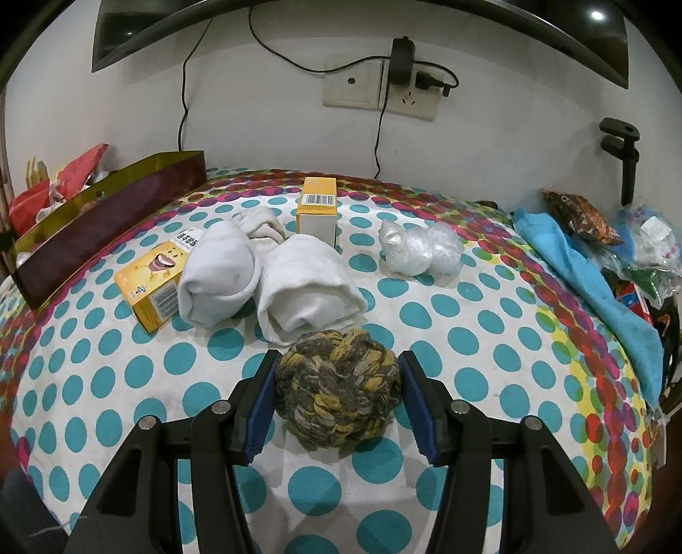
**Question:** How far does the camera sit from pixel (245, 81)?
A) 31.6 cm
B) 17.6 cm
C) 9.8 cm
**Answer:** A)

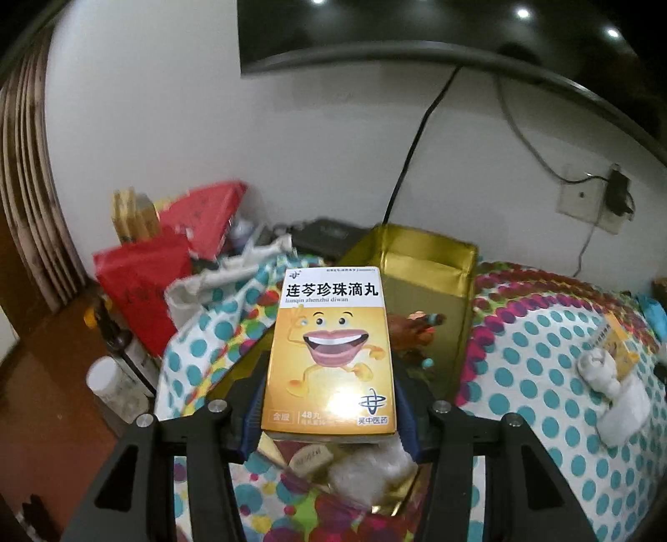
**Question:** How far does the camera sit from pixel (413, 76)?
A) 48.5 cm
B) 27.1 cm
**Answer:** B)

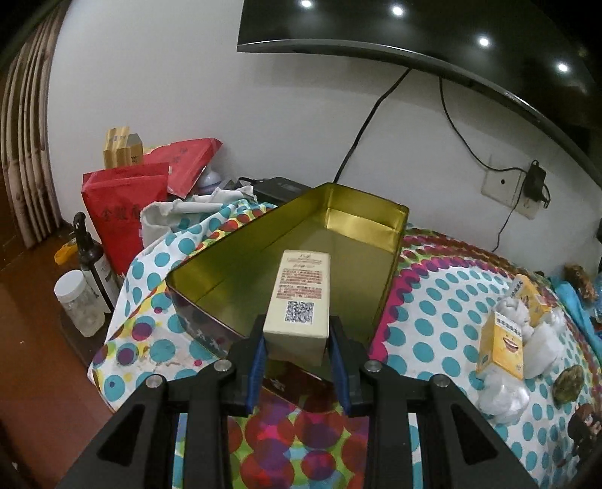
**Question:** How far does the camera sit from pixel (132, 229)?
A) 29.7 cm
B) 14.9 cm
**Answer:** A)

